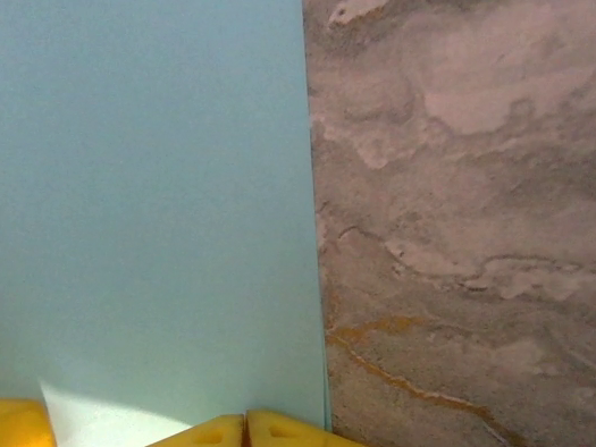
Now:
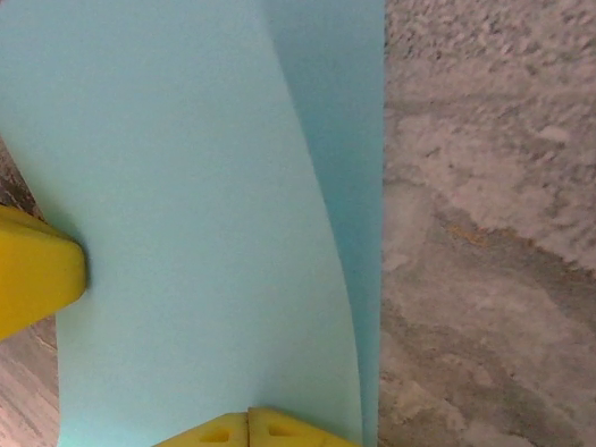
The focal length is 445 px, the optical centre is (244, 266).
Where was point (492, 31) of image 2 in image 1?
out of view
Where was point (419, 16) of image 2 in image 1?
out of view
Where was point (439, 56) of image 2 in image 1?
out of view
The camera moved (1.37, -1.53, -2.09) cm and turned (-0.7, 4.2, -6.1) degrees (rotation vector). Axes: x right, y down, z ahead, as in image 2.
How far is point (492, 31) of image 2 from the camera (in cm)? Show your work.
Same point in image 1: out of view, so can't triangulate
Estimated depth ≈ 6.1 cm
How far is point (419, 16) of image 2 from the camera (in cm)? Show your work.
Same point in image 1: out of view, so can't triangulate
Estimated depth ≈ 6.6 cm
